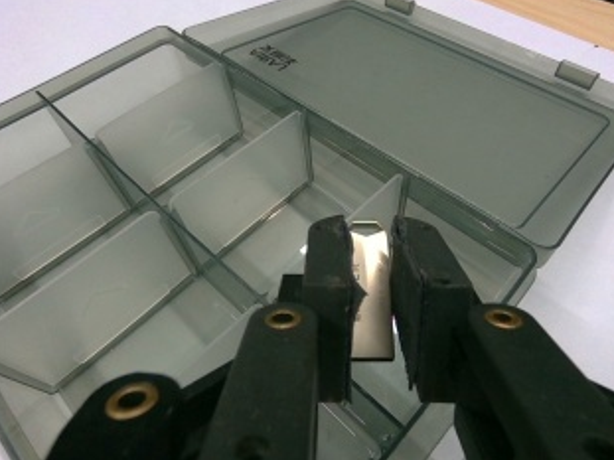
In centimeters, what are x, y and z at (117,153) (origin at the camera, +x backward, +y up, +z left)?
(-17.4, 3.1, 7.5)

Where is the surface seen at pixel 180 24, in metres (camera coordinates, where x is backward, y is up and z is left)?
(-0.283, 0.134, 0.082)

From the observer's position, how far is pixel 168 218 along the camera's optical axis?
138 millimetres

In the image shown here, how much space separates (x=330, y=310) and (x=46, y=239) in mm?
145

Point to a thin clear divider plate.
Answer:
(370, 287)

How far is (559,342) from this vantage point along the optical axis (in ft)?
0.478

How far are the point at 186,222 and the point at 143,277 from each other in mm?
24

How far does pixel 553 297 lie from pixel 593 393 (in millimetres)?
119

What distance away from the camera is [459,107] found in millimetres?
215

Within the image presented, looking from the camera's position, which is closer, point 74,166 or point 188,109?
point 74,166

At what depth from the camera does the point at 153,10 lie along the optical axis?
296 millimetres

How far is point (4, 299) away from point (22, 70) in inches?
6.41

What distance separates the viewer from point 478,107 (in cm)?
21.4

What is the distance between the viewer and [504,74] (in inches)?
8.91

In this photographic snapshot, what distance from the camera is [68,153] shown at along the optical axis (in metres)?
0.158

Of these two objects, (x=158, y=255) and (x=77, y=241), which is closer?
(x=158, y=255)

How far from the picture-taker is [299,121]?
0.163m

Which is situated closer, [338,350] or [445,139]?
[338,350]
